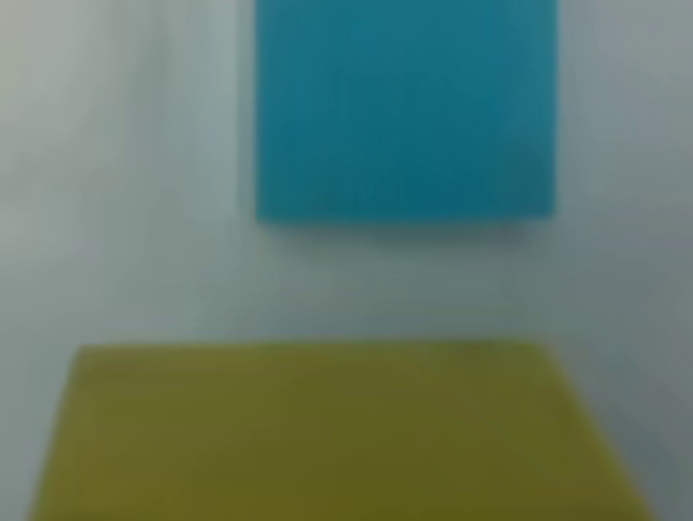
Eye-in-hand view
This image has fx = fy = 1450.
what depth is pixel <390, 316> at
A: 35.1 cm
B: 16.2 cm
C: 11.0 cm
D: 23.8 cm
D
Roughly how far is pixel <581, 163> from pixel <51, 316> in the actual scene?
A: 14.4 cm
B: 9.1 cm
B
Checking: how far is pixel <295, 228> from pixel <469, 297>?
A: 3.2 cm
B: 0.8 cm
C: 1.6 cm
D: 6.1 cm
A
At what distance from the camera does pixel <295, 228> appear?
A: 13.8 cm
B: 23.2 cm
B
